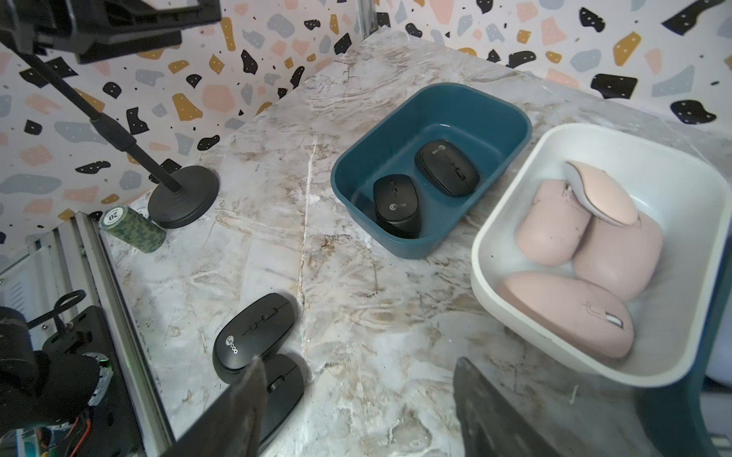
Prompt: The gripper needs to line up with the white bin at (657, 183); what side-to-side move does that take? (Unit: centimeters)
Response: 32.5 cm right, roughly.

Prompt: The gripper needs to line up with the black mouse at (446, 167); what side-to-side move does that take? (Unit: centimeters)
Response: 11.2 cm right, roughly.

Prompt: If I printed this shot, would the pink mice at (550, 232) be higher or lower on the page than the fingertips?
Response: The pink mice at (550, 232) is higher in the shot.

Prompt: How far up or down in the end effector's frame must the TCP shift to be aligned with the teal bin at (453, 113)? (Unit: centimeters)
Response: Move 5.8 cm up.

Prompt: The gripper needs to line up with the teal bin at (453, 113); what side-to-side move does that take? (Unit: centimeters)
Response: 14.1 cm right, roughly.

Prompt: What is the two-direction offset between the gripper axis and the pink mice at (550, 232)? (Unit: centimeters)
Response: You'd move 20.2 cm right and 3.9 cm down.

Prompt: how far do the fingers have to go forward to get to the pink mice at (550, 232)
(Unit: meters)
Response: 0.182 m in the pointing direction.

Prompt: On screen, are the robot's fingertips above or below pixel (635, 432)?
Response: In the camera image, the robot's fingertips are above pixel (635, 432).

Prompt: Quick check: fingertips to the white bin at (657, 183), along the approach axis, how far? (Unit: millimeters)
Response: Approximately 213 mm.

